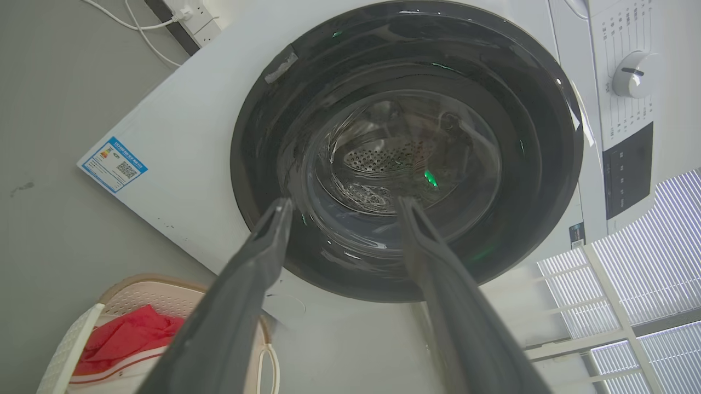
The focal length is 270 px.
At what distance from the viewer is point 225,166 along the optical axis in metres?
0.427

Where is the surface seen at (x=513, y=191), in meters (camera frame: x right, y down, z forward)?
(0.252, 0.005, 0.408)

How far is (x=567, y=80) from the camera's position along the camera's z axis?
304mm

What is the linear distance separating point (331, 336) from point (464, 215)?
68.6 centimetres

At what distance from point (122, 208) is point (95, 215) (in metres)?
0.047

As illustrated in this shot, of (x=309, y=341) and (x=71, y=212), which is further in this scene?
(x=309, y=341)

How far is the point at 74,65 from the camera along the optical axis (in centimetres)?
54.7

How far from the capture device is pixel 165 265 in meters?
0.537

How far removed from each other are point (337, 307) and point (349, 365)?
16.57 inches

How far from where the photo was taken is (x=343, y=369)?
35.03 inches

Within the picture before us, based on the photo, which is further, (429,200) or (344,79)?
(429,200)

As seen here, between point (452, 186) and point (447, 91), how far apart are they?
18.3 cm

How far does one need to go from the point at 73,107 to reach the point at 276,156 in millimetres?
482

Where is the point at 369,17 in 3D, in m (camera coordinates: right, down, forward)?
(0.022, -0.179, 0.278)

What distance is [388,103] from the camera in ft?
1.234

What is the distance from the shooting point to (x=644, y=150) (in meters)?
0.416

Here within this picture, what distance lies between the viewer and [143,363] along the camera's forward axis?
381mm

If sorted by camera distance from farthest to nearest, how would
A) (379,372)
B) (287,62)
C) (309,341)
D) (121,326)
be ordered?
1. (379,372)
2. (309,341)
3. (121,326)
4. (287,62)

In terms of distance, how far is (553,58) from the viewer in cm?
29.3

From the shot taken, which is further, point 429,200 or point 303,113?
point 429,200

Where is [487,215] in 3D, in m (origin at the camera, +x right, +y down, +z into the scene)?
(0.228, 0.045, 0.442)

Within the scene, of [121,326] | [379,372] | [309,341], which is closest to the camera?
[121,326]

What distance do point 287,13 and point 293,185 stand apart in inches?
9.09
